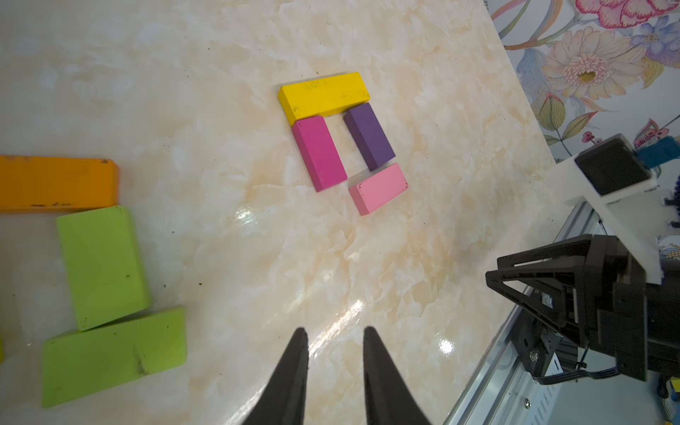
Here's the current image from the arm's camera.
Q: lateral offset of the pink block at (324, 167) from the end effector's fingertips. Left 0.4 inches
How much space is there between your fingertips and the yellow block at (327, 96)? Around 7.7 inches
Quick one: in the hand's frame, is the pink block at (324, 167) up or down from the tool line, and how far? Up 0.9 inches
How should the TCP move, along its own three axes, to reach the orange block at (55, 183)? Left 6.1 inches, up 1.6 inches, forward 2.4 inches
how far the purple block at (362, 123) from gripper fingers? Around 7.6 inches
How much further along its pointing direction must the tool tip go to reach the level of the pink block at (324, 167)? Around 5.4 inches
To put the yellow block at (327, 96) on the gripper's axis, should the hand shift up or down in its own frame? Up
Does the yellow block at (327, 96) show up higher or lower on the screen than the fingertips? Higher
